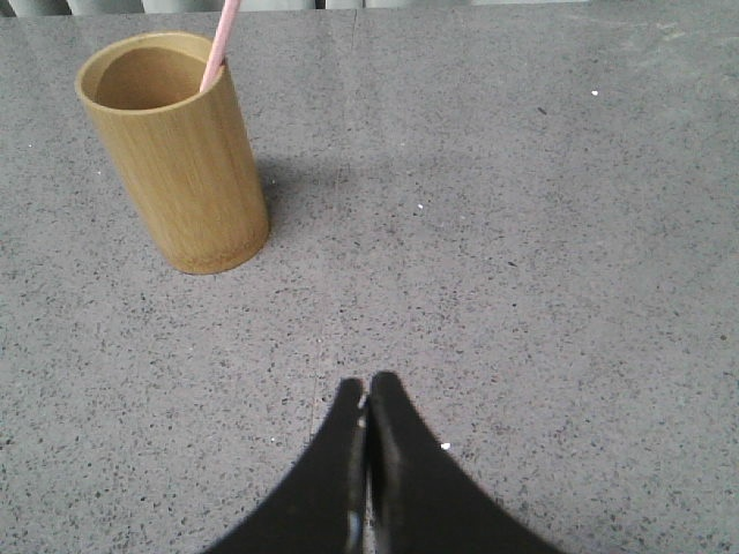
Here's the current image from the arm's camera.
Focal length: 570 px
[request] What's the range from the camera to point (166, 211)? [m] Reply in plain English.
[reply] Point (166, 211) sits 0.331 meters from the camera.
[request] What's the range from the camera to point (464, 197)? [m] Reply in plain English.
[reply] Point (464, 197) sits 0.416 meters from the camera.
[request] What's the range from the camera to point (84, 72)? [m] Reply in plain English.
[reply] Point (84, 72) sits 0.309 meters from the camera.
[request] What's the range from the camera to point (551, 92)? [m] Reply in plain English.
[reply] Point (551, 92) sits 0.495 meters from the camera.
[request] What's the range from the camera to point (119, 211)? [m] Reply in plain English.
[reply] Point (119, 211) sits 0.424 meters from the camera.
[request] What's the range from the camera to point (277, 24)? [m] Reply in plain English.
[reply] Point (277, 24) sits 0.594 meters from the camera.
